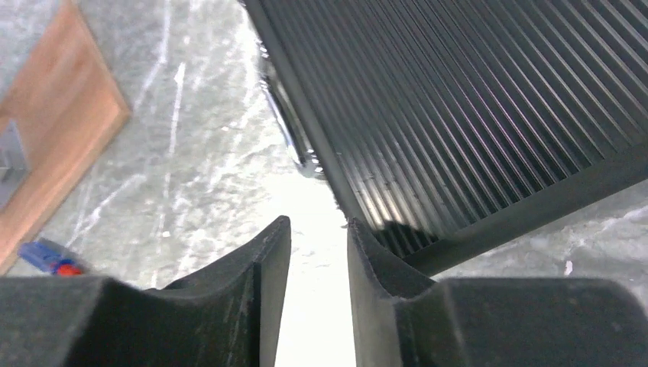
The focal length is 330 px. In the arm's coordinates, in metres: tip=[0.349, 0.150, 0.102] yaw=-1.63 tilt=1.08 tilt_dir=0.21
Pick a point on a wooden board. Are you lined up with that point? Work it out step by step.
Wooden board: at (63, 103)
Where the gripper would land, going straight down: (348, 224)
Error right in the image ≈ -0.404 m
Error up in the image ≈ 0.155 m
Image right, in the arm's axes = (cos(yaw), sin(yaw)) = (cos(-1.63), sin(-1.63)) = (-0.059, -0.998)
Image up, in the arm's axes = (-sin(yaw), cos(yaw)) = (0.998, -0.059)
Move = error right · image right + error up · image up = -0.404 · (-0.059, -0.998) + 0.155 · (0.998, -0.059) = (0.179, 0.394) m
Goal = tip + move = (0.349, 0.150) + (0.179, 0.394) = (0.528, 0.544) m
Length of the move = √(0.179² + 0.394²) = 0.433 m
Lined up (within 0.02 m)? 0.433 ≥ 0.02, so no
